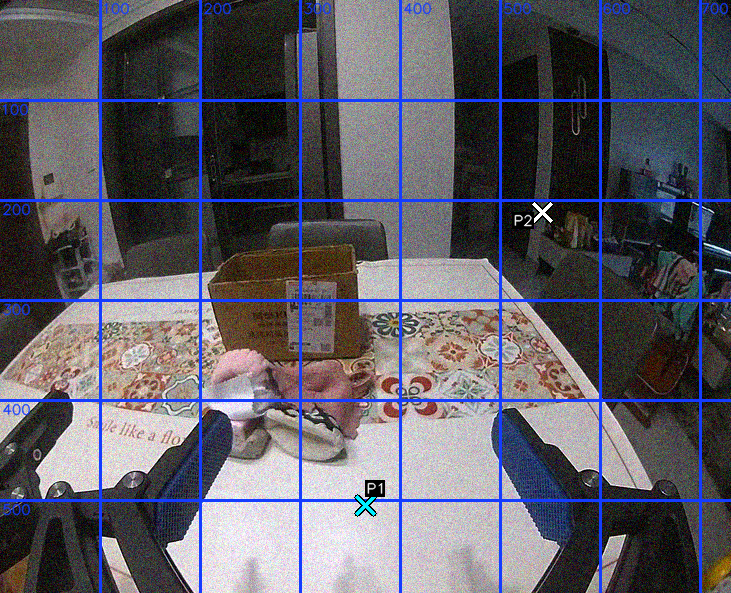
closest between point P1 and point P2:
point P1
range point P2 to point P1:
2.80 m
